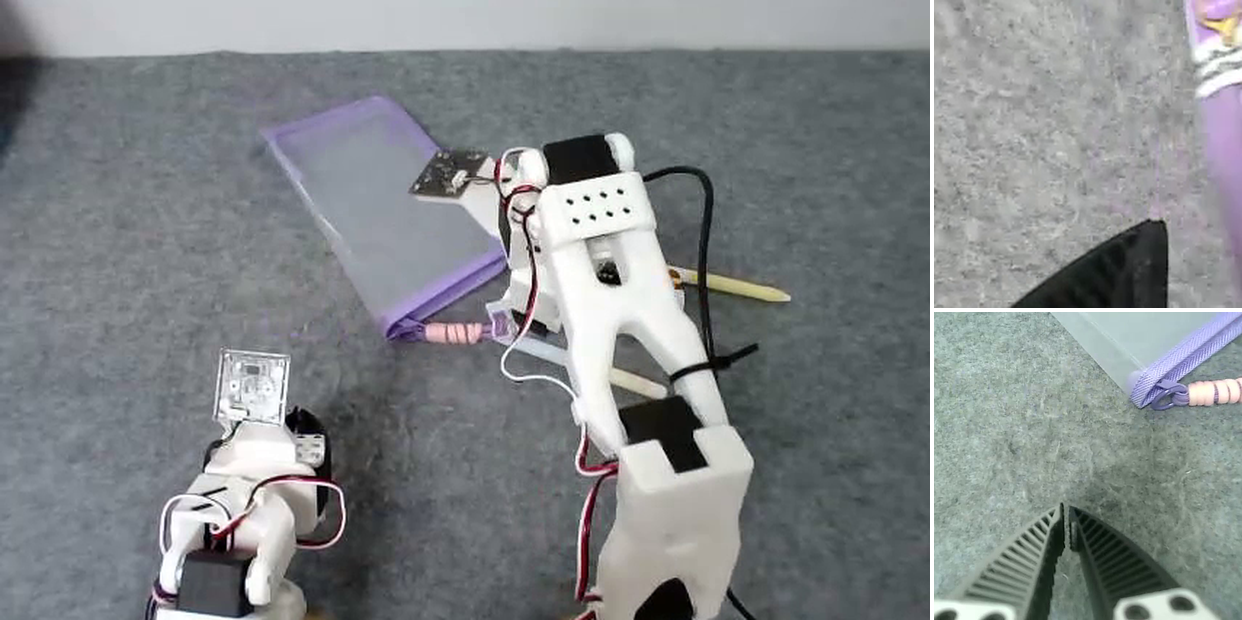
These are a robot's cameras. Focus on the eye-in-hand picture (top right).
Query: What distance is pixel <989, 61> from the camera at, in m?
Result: Around 0.194 meters.
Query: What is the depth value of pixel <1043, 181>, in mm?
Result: Around 209 millimeters.
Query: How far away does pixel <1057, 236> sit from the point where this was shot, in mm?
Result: Around 217 millimeters.
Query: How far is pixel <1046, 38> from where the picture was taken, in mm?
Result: Around 187 millimeters.
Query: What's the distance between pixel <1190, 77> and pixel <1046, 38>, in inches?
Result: Around 1.6 inches.
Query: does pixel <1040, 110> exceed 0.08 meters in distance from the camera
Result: Yes.
